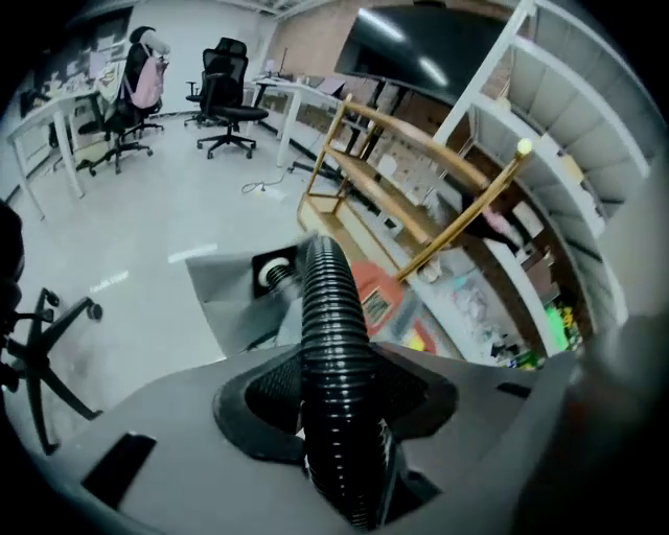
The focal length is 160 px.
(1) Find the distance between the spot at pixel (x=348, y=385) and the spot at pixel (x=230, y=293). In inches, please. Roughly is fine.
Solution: 10
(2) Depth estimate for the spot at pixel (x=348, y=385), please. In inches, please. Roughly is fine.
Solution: 3
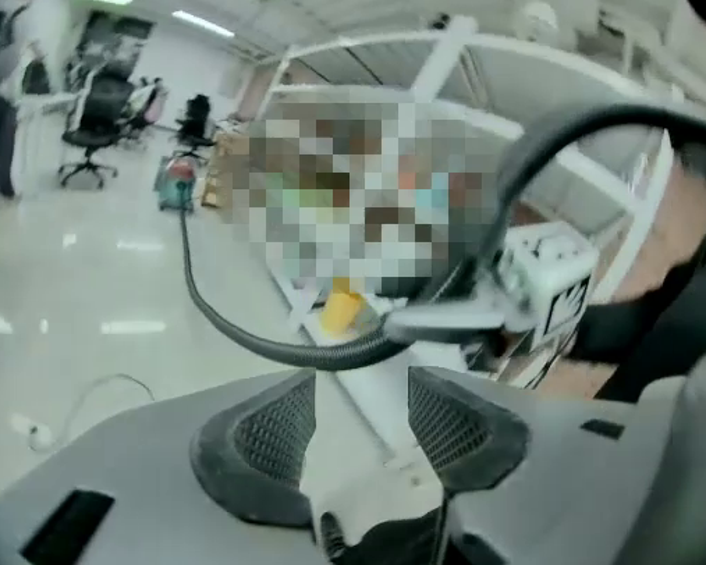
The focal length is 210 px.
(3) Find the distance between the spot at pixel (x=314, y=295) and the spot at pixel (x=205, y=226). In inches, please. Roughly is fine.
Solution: 54
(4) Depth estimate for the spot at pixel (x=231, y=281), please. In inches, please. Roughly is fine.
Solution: 55
